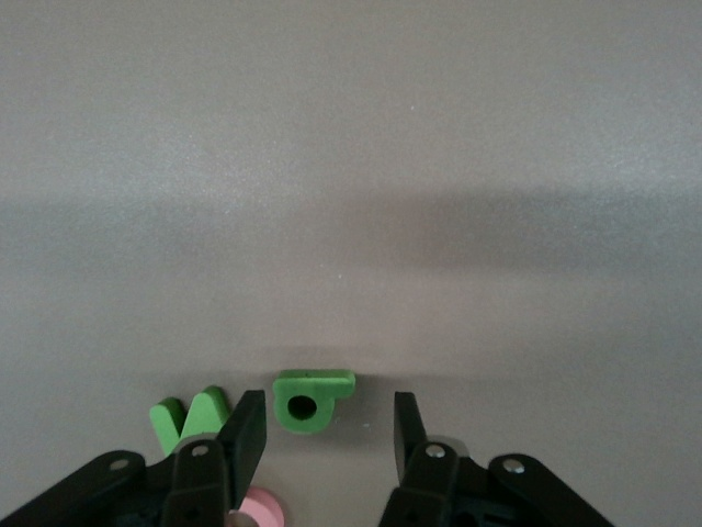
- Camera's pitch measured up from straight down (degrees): 9°
